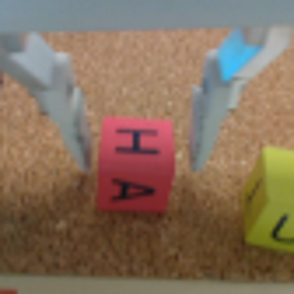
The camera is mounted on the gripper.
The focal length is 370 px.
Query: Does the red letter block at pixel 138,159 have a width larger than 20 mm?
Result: Yep.
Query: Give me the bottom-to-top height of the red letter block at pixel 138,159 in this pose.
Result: I'd say 37 mm.
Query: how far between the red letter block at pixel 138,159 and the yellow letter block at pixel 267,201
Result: Looks like 61 mm.
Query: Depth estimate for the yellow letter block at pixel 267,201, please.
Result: About 164 mm.
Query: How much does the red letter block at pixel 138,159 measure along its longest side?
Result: 46 mm.
